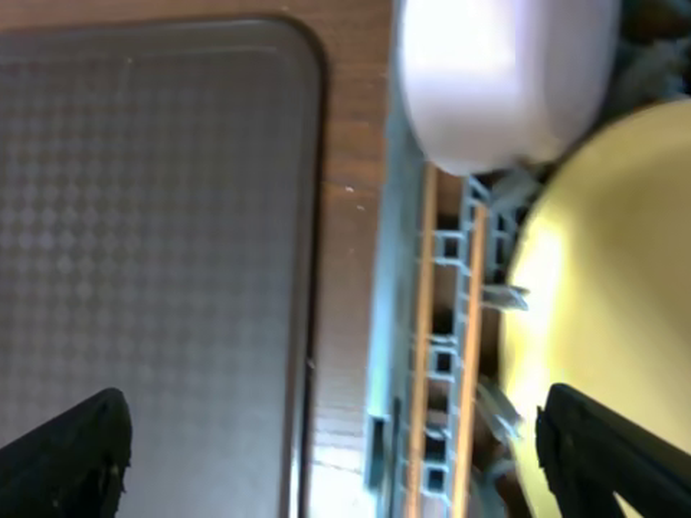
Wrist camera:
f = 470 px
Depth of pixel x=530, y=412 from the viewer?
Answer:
24.5 centimeters
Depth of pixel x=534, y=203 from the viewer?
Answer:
24.1 centimeters
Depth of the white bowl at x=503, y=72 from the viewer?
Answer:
17.8 centimeters
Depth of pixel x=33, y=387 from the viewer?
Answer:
32.8 centimeters
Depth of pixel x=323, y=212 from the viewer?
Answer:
30.3 centimeters
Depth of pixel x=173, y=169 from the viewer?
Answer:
32.0 centimeters
